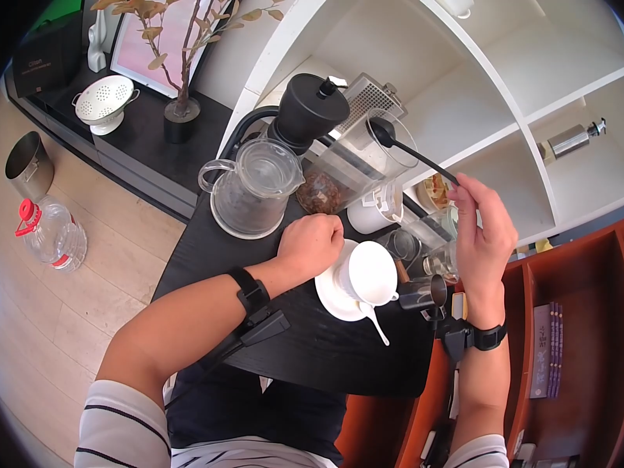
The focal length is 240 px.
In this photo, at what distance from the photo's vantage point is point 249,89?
0.371 meters

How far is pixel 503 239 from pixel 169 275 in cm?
40.0

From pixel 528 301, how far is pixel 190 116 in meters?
1.096

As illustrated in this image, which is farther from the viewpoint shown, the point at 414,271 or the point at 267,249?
the point at 414,271

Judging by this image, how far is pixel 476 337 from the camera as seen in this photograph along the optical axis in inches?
9.41

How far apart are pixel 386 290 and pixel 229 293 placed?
239mm

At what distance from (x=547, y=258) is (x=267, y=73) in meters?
0.866

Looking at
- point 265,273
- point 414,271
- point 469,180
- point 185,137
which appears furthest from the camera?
point 185,137

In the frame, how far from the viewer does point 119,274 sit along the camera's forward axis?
74.3 cm

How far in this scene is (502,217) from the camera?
0.182 metres

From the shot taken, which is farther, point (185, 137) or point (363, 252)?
point (185, 137)

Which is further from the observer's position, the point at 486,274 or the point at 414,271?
the point at 414,271

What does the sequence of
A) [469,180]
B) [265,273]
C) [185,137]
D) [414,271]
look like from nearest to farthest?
[469,180] < [265,273] < [414,271] < [185,137]

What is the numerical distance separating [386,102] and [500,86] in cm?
23.3

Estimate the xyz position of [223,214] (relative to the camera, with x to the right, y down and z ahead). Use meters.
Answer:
(-0.122, -0.027, 0.316)

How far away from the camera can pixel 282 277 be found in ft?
0.978

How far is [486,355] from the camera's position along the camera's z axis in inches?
9.05

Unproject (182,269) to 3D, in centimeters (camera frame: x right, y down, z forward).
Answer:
(-18.2, 4.7, 29.9)

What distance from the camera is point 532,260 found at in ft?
1.509

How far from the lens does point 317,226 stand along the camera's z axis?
0.344 meters

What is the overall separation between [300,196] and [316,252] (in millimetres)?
136

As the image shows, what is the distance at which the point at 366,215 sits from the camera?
1.585 feet

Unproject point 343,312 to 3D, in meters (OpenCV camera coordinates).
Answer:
(0.052, 0.131, 0.382)
